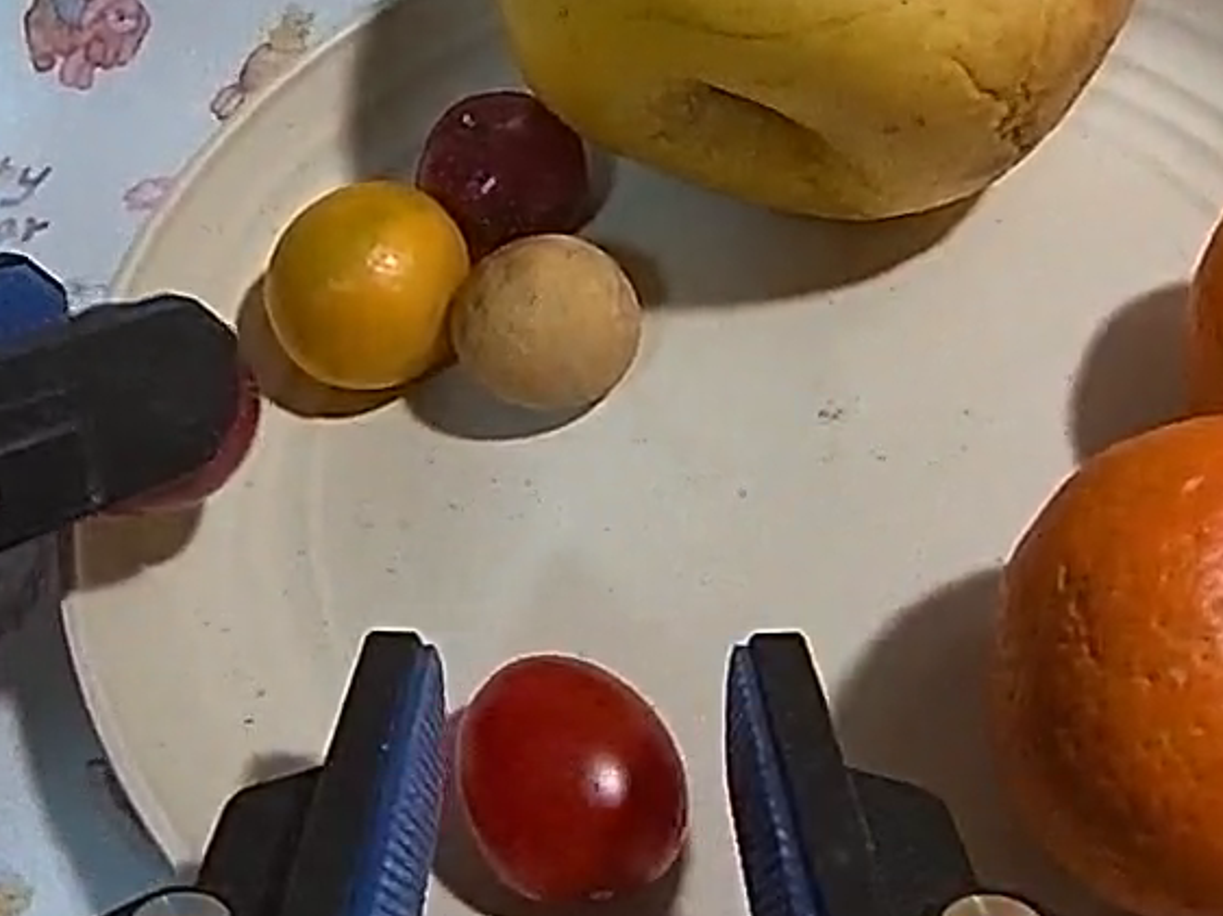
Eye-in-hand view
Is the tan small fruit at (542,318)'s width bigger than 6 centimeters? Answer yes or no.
No.

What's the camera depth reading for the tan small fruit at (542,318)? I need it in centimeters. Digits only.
17

